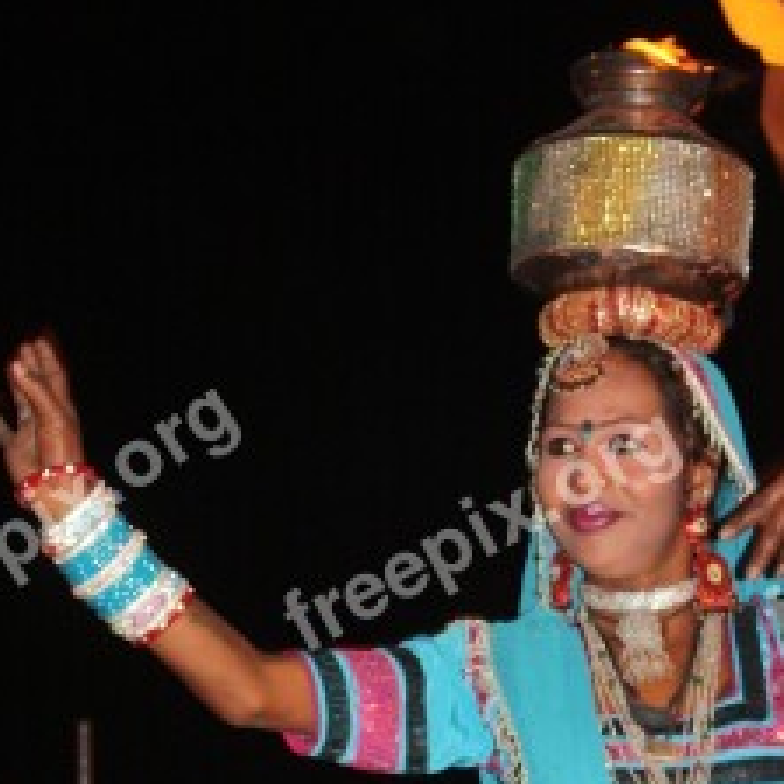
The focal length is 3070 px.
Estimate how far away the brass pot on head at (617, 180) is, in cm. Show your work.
Endpoints: (631, 45), (631, 291)
Actual size: about 26.1 cm
Apparent size = 291 - 45 = 246 px
Depth = focal length * actual size / apparent size = 3070 * 26.1 / 246 = 325.7 cm
